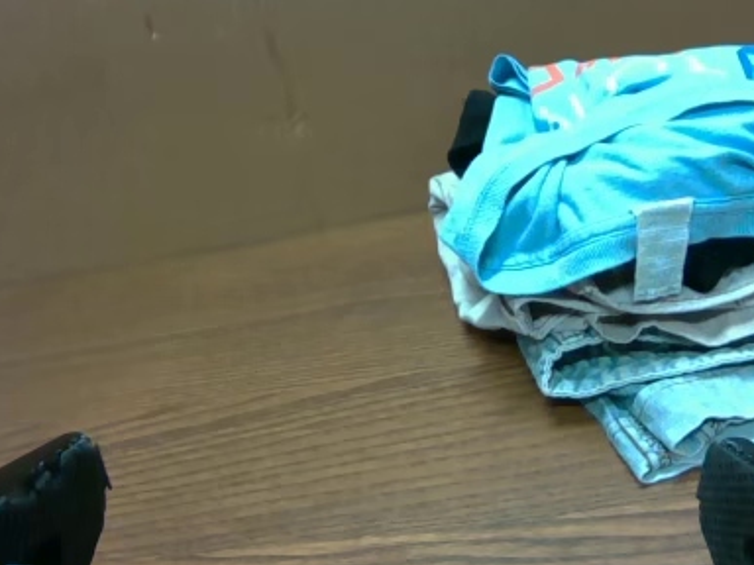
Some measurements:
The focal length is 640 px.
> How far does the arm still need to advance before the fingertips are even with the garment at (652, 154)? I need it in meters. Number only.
0.221
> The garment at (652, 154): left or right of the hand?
right
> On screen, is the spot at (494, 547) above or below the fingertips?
below
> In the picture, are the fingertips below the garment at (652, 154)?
yes
